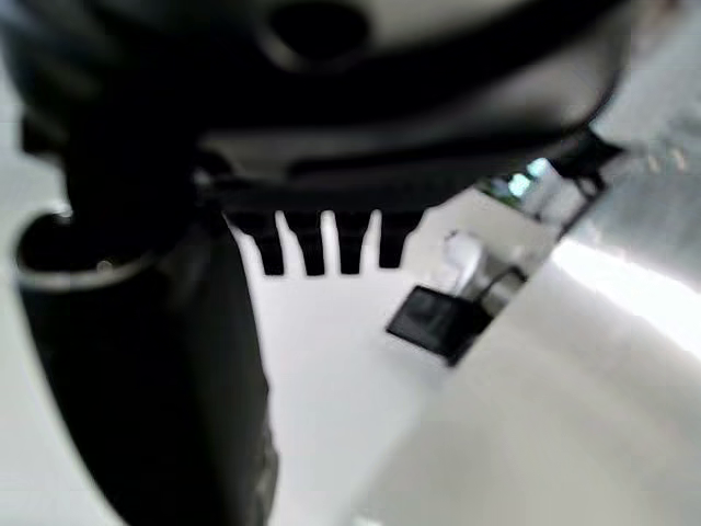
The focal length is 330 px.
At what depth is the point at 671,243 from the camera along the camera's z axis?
12.33 inches

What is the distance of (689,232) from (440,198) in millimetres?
366

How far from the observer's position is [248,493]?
0.244 ft

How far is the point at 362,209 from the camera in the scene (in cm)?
8.3

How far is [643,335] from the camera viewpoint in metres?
0.281

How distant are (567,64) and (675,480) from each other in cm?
25.2

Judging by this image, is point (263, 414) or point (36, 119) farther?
point (263, 414)

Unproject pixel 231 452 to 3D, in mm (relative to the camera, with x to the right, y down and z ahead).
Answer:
(-24, 36, 67)

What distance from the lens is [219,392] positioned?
0.062m

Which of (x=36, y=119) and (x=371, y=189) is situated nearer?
(x=36, y=119)

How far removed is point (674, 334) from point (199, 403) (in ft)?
1.099

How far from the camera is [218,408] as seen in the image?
0.062m

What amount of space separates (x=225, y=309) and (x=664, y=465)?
0.894 feet

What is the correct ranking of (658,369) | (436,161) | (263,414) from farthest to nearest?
1. (658,369)
2. (263,414)
3. (436,161)

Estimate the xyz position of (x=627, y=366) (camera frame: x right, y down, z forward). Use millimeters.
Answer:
(235, 78, 280)

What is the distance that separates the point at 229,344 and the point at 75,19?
0.168 ft

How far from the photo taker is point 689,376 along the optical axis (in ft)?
0.709

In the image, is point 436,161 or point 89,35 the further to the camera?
point 436,161

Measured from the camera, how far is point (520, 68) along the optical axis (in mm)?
45

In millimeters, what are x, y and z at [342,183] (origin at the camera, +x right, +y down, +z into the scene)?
(-1, -18, 64)

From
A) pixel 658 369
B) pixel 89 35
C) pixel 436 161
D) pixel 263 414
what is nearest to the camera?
pixel 89 35

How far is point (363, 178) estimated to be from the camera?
2.45 inches
